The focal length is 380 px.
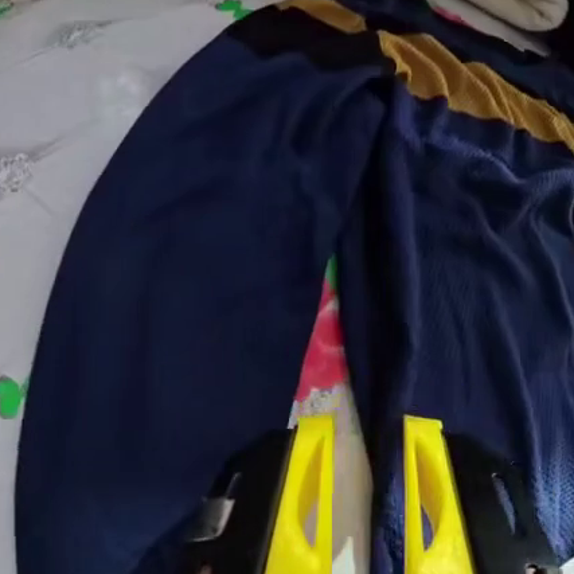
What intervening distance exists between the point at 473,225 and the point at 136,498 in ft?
1.011

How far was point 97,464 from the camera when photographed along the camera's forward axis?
0.585 feet

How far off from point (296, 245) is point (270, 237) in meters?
0.017

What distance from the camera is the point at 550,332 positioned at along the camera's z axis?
0.892 ft

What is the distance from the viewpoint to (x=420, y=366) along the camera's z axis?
233mm

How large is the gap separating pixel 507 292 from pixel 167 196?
261mm

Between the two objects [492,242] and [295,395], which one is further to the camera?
[492,242]

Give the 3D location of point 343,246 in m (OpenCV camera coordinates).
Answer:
(0.037, -0.028, 0.260)

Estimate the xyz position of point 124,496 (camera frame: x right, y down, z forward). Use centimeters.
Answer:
(-9.2, 10.1, 17.3)

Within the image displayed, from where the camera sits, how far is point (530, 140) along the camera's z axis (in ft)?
1.283

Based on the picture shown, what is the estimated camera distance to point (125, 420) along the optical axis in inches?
7.54

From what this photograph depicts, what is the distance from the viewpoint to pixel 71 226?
9.56 inches

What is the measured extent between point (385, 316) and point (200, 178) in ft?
0.510

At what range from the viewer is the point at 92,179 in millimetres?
259

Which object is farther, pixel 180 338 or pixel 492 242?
pixel 492 242

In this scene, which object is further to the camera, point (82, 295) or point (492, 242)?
point (492, 242)

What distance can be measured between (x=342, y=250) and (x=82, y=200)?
181mm

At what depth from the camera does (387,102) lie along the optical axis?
0.320 metres

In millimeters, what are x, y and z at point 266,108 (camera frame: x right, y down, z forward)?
(-21, -140, 294)

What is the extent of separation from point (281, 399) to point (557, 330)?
0.815ft

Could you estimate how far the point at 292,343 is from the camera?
0.226 metres
